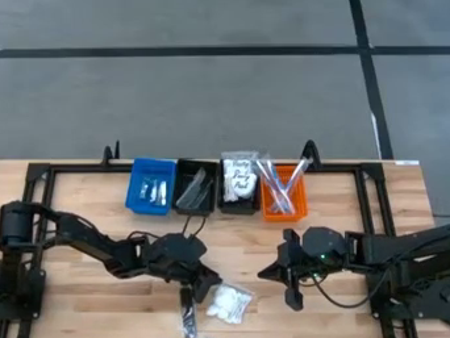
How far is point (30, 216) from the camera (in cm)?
72.1
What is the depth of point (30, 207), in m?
0.739
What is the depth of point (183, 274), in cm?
95.5
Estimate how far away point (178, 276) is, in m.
0.954
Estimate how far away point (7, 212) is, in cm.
70.5
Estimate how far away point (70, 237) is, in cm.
73.1
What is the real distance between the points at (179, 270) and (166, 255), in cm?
9.9
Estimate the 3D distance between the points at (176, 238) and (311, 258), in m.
0.285
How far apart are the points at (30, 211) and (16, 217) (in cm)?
3.0
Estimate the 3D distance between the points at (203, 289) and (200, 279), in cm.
2.4
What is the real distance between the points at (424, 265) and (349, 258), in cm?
18.0
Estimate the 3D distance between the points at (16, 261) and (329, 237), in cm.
60.0
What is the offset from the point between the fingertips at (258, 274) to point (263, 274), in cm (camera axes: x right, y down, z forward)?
0.9, -0.2, -1.9
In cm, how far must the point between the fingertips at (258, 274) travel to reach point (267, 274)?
3.2
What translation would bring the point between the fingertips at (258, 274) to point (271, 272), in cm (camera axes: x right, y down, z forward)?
2.5, -0.7, -3.4
